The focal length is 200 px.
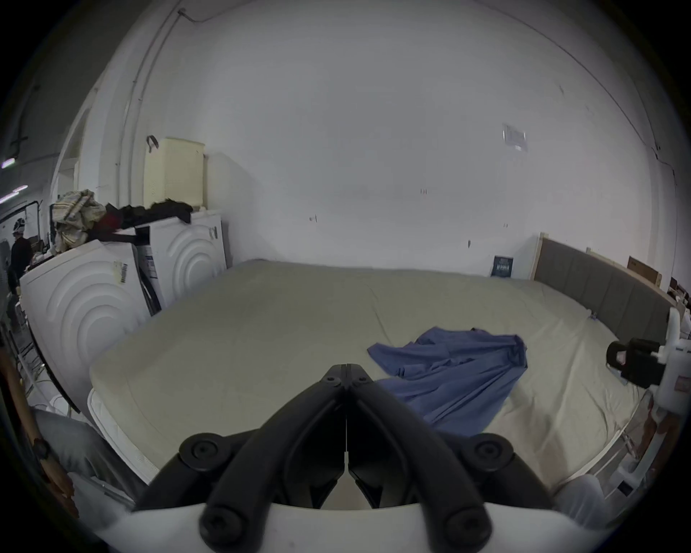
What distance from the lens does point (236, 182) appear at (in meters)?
1.145

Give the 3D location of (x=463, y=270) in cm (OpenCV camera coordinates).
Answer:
(76.1, -4.7, 118.6)

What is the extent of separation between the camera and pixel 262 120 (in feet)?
3.245

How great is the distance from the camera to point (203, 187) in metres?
1.166

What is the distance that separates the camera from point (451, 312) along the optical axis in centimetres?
67.7

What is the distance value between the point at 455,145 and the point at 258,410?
146.1 cm

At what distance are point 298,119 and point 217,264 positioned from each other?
1028 millimetres

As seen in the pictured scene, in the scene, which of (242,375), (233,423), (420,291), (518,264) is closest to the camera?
(233,423)

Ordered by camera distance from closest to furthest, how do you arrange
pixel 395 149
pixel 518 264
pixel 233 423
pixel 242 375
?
1. pixel 233 423
2. pixel 242 375
3. pixel 395 149
4. pixel 518 264

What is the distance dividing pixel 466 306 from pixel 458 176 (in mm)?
793

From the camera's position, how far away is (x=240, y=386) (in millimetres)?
362

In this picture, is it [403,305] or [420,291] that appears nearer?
[403,305]

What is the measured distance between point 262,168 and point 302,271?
28.52 inches

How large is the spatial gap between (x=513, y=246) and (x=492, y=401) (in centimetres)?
123.1

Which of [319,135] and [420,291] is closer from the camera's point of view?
[420,291]

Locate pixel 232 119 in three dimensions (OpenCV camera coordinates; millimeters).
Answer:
(-783, -1091, 987)

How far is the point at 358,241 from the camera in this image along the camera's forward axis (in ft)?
3.942

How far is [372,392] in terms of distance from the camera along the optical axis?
0.078 m

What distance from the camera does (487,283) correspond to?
3.147 feet

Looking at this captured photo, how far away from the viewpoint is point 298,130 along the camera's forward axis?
3.296ft

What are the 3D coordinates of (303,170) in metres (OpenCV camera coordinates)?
(-0.252, -0.634, 1.091)

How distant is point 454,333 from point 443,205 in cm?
84.0
